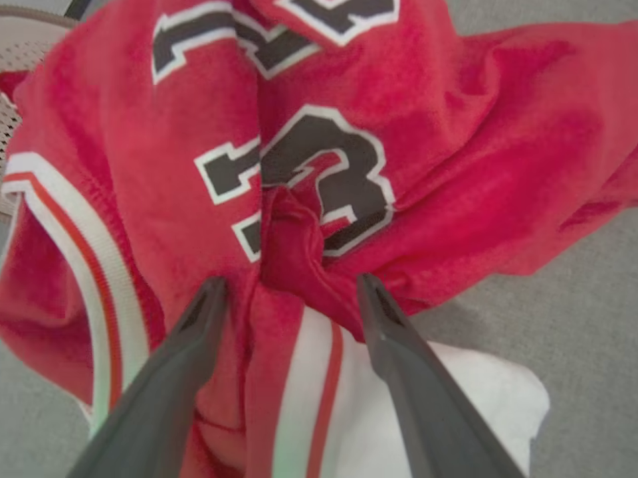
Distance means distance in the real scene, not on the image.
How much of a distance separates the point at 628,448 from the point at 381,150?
0.185 metres

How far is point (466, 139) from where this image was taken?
119 mm

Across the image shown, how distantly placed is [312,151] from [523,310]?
0.127 metres

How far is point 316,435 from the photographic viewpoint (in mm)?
95

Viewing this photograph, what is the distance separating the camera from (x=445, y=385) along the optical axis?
2.63 inches

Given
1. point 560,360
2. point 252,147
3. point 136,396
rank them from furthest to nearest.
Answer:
1. point 560,360
2. point 252,147
3. point 136,396

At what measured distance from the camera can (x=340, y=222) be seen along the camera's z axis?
0.126 m

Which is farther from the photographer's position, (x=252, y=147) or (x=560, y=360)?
(x=560, y=360)

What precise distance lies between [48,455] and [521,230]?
242 mm

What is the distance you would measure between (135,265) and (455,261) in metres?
0.112

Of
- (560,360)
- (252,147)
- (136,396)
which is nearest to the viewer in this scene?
(136,396)

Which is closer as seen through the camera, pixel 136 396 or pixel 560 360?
pixel 136 396

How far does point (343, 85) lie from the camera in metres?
0.110

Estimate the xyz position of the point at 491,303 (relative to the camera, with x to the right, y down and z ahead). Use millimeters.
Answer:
(82, 31, 163)

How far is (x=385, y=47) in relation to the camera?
0.350 ft

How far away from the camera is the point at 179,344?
7.4 centimetres

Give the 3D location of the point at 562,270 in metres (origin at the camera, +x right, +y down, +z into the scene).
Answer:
(0.119, 0.015, 0.167)

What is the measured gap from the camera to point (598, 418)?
0.522ft

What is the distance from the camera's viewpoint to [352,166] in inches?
4.75

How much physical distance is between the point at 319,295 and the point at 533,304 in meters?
0.114

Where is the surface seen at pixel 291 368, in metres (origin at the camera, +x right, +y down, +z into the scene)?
(-0.008, 0.038, 0.097)
